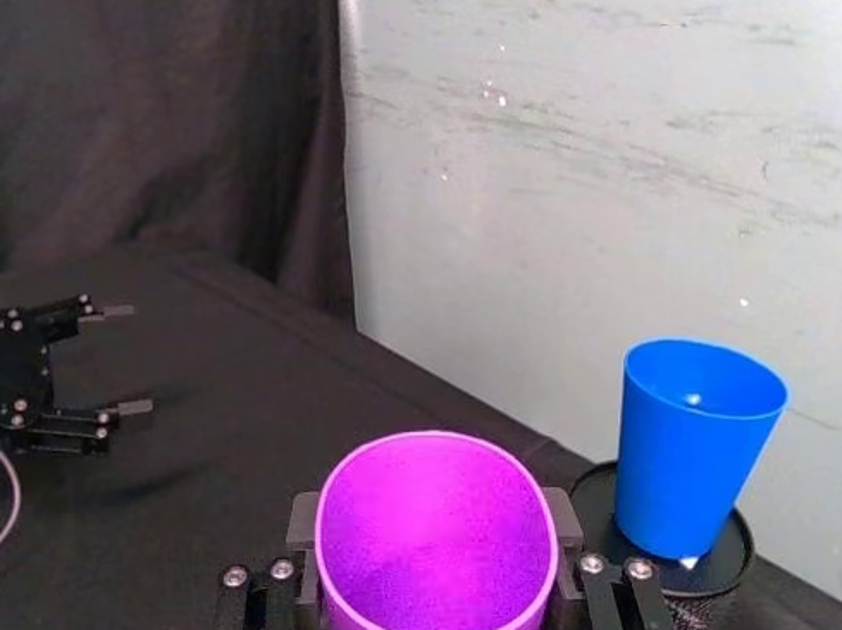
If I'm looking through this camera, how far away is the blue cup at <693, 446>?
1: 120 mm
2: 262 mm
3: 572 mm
2: 262 mm
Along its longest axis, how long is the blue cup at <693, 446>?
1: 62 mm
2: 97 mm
2: 97 mm
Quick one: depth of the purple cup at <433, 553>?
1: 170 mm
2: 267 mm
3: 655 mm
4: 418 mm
1: 170 mm
